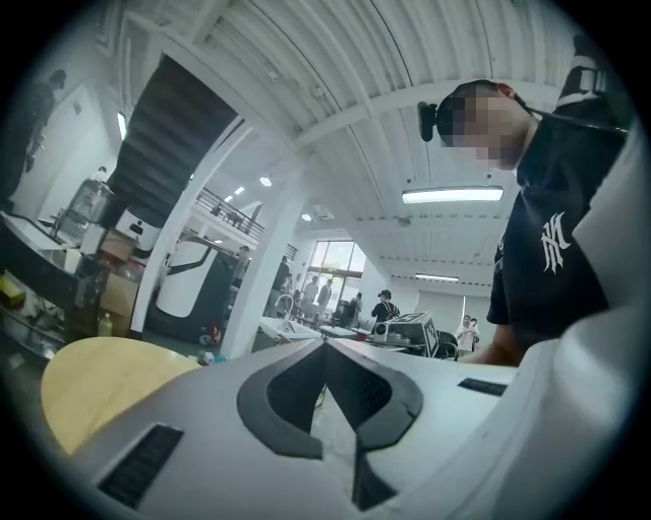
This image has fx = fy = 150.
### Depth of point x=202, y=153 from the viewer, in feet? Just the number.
4.7

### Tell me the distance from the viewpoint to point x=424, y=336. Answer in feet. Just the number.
0.6

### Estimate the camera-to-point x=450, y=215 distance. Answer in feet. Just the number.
6.6

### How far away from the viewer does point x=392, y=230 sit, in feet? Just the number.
8.8

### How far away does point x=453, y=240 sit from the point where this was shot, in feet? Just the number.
8.2

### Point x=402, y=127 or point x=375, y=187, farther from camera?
point x=375, y=187

